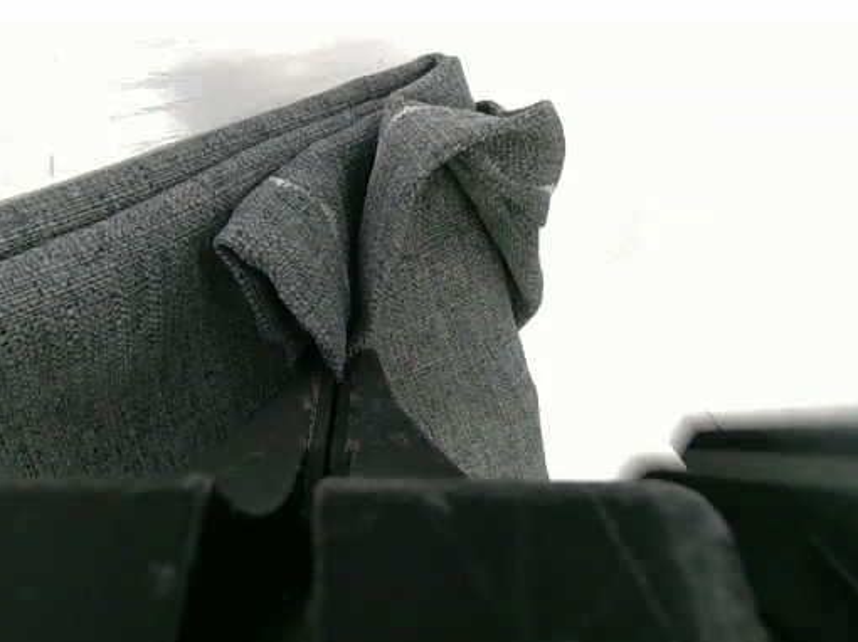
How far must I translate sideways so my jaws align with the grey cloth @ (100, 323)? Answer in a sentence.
The off-center distance of the grey cloth @ (100, 323) from the gripper centerline is 4.3 cm left.

